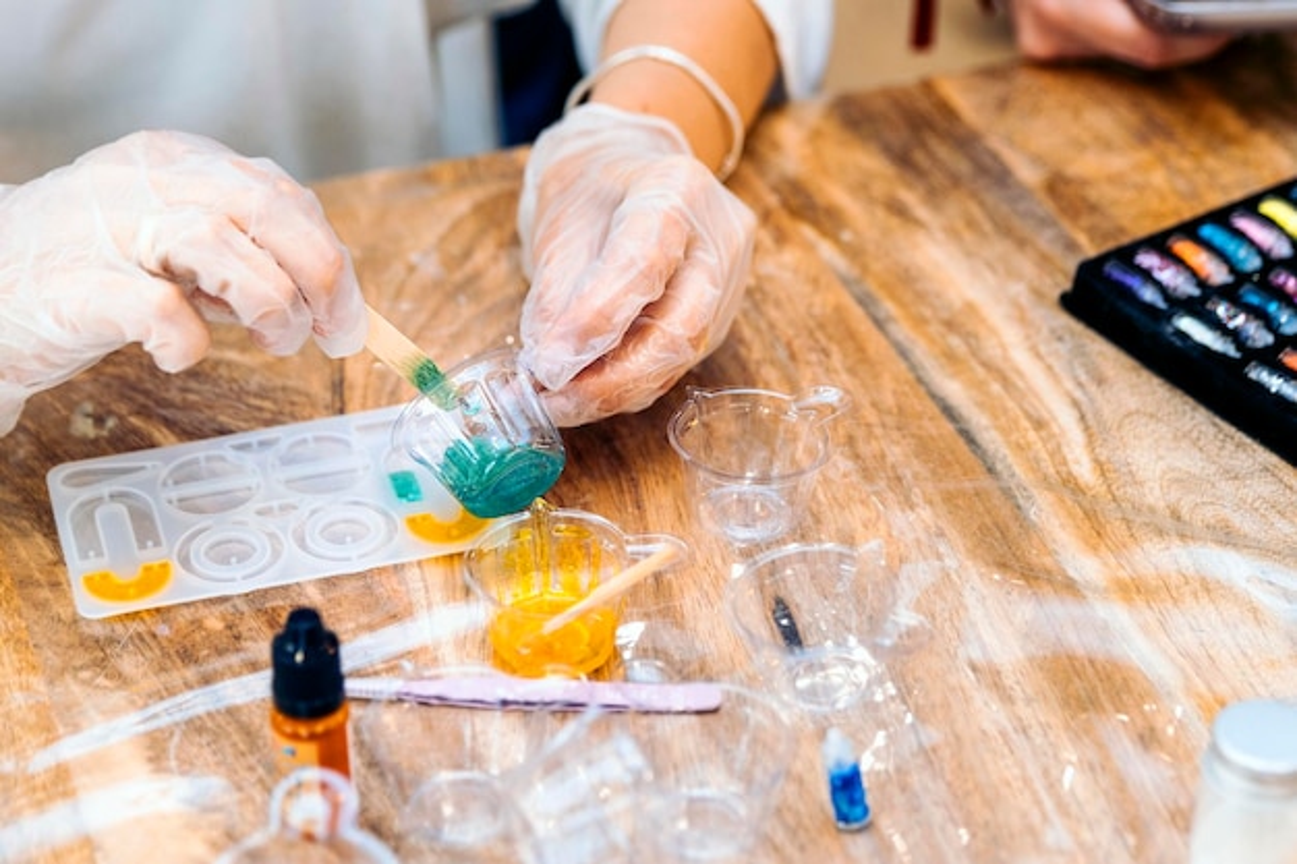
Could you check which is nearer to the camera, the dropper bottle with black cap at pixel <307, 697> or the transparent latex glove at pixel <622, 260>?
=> The dropper bottle with black cap
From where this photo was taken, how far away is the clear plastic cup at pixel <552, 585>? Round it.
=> 0.70 m
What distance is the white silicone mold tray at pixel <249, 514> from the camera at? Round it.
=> 0.73 m
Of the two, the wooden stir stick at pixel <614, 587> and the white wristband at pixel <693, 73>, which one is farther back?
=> The white wristband
